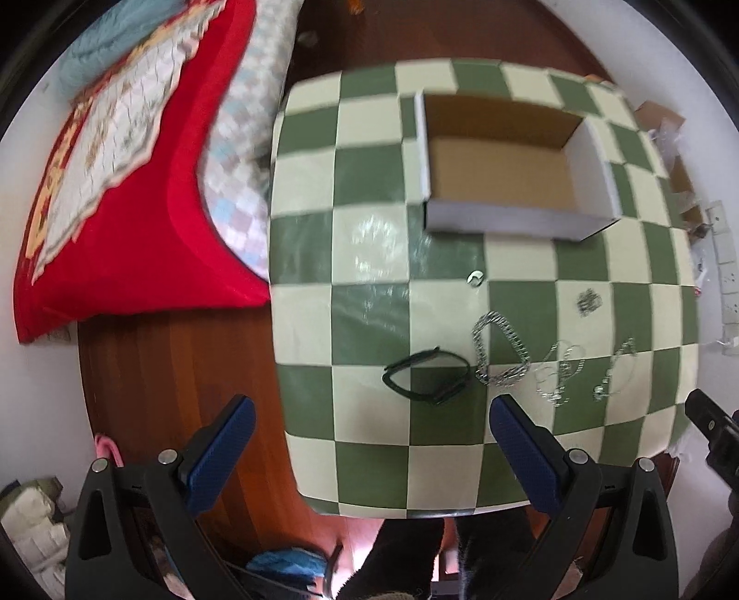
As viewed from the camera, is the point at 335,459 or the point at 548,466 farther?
the point at 335,459

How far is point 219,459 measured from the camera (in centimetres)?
7.8

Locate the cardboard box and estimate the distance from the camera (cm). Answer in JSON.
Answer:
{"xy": [501, 170], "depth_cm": 25.1}

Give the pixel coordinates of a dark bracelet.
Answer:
(427,376)

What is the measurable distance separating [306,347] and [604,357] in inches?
12.64

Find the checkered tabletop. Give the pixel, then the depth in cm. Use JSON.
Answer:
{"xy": [370, 461], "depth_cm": 26.4}

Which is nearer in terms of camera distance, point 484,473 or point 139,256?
point 484,473

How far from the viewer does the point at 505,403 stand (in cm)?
10.1

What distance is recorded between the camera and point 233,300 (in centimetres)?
49.4

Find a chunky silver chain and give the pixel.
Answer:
(501, 351)

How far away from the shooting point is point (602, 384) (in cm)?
22.4

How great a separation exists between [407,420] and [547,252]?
0.722 ft

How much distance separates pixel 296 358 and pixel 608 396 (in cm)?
34.7

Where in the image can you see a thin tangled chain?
(558, 374)

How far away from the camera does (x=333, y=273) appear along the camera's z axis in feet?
0.912

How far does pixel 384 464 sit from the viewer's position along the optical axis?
10.27 inches

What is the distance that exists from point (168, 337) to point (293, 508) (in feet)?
2.448

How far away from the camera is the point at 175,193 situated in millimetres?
266

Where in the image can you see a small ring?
[475, 278]

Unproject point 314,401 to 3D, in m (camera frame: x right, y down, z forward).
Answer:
(-0.059, 0.090, 0.276)

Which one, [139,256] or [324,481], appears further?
[139,256]

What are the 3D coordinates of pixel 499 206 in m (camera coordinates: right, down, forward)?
(0.099, -0.082, 0.192)

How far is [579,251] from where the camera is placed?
0.235 meters
